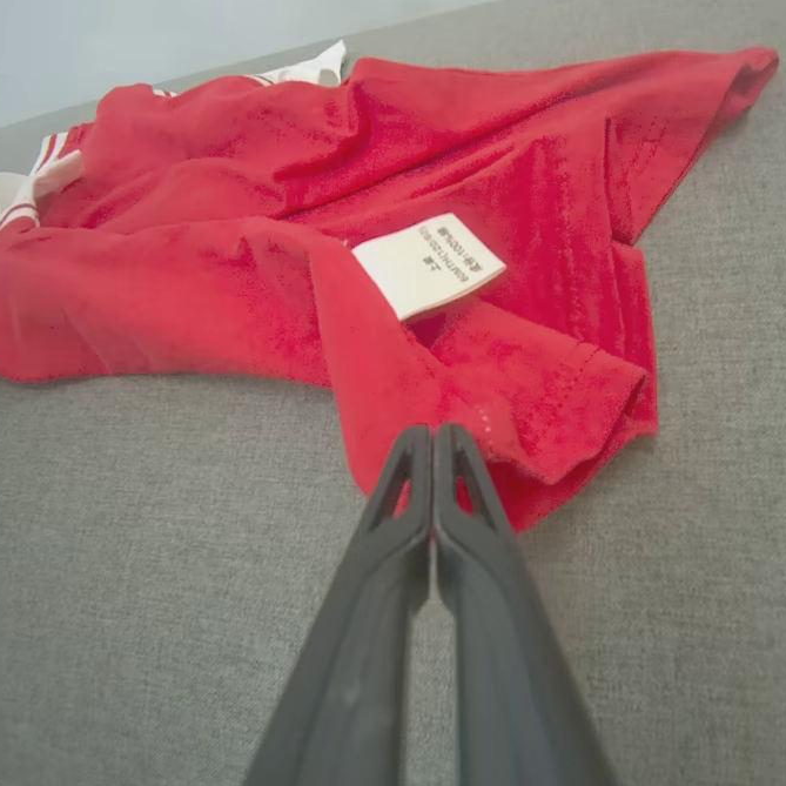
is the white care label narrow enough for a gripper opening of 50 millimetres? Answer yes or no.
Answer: Yes
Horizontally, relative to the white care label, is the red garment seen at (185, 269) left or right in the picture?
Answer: left
